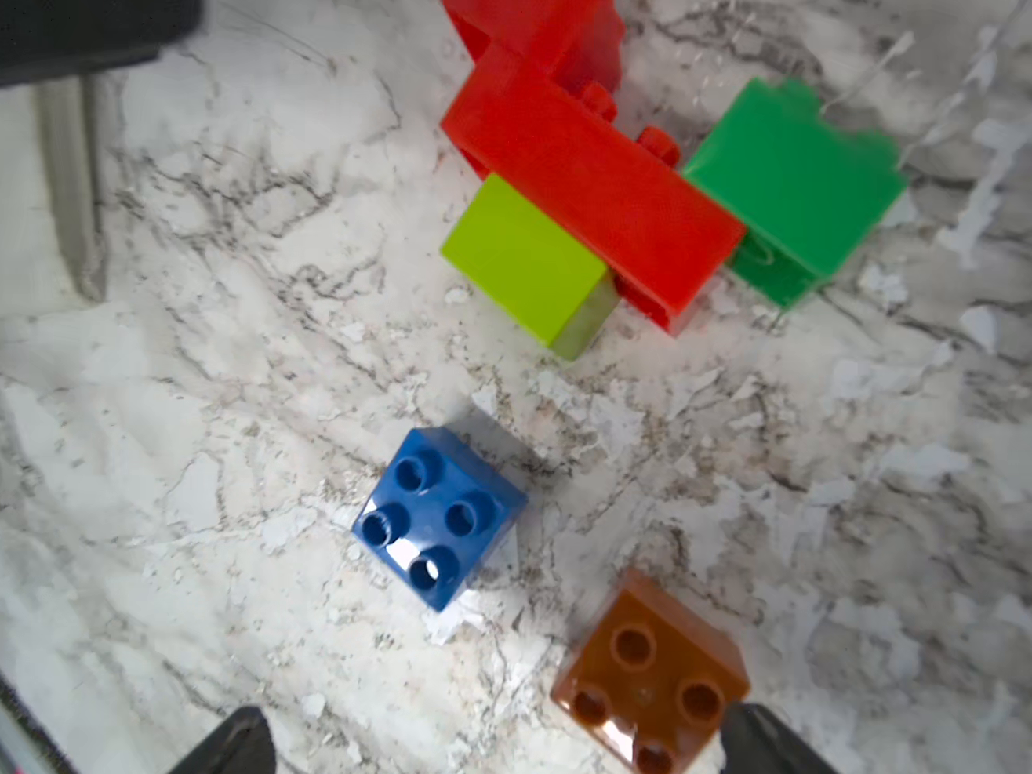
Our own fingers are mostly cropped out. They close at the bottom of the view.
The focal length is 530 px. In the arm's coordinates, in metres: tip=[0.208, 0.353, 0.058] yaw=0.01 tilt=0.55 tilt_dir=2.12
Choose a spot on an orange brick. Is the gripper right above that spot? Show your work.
Orange brick: at (650, 681)
Going straight down, the gripper lands at: (542, 644)
Gap right in the image ≈ 0.028 m
Gap up in the image ≈ 0.004 m
Image right, in the arm's axes = (cos(yaw), sin(yaw)) = (cos(0.01), sin(0.01)) = (1.000, 0.010)
Image up, in the arm's axes = (-sin(yaw), cos(yaw)) = (-0.010, 1.000)
Move = gap right × image right + gap up × image up = 0.028 × (1.000, 0.010) + 0.004 × (-0.010, 1.000) = (0.028, 0.004) m
New position = tip + move = (0.208, 0.353) + (0.028, 0.004) = (0.236, 0.357) m
Distance to move = √(0.028² + 0.004²) = 0.028 m
Lined up (within 0.02 m)? 0.028 ≥ 0.02, so no
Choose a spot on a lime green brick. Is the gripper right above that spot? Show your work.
Lime green brick: at (509, 249)
Going straight down, the gripper lands at: (542, 644)
Gap right in the image ≈ 0.000 m
Gap up in the image ≈ 0.088 m
Image right, in the arm's axes = (cos(yaw), sin(yaw)) = (cos(0.01), sin(0.01)) = (1.000, 0.010)
Image up, in the arm's axes = (-sin(yaw), cos(yaw)) = (-0.010, 1.000)
Move = gap right × image right + gap up × image up = 0.000 × (1.000, 0.010) + 0.088 × (-0.010, 1.000) = (-0.001, 0.088) m
New position = tip + move = (0.208, 0.353) + (-0.001, 0.088) = (0.207, 0.441) m
Distance to move = √((-0.001)² + 0.088²) = 0.088 m
Lined up (within 0.02 m)? 0.088 ≥ 0.02, so no
